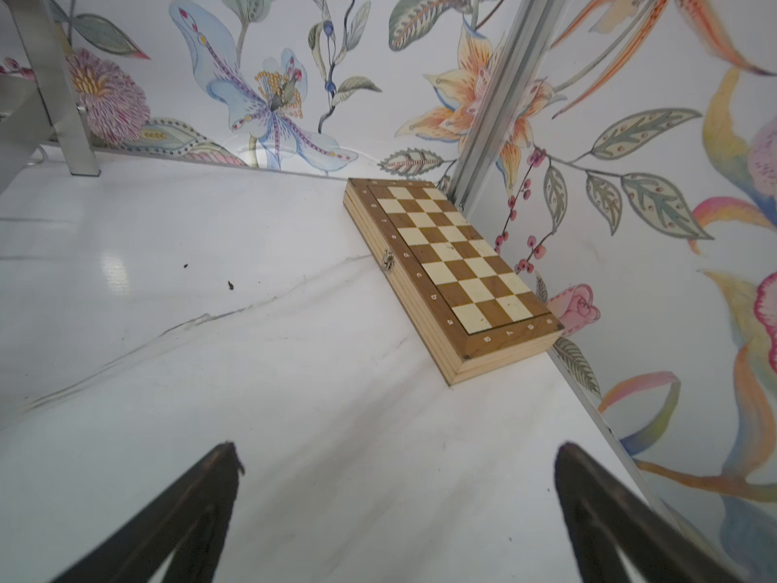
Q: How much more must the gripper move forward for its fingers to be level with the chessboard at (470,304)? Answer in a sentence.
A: The gripper's remaining advance to be level with the chessboard at (470,304) is 17.4 centimetres.
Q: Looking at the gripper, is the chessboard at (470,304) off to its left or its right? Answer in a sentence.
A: With the gripper as reference, the chessboard at (470,304) sits to the right.
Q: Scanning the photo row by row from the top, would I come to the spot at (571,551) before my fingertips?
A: No.
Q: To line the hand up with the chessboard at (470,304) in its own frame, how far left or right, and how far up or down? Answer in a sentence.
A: The in-plane displacement from the gripper axis to the chessboard at (470,304) amounts to 6.9 centimetres right and 5.6 centimetres down.
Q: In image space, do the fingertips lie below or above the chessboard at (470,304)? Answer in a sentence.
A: In the photo, the fingertips are below the chessboard at (470,304).
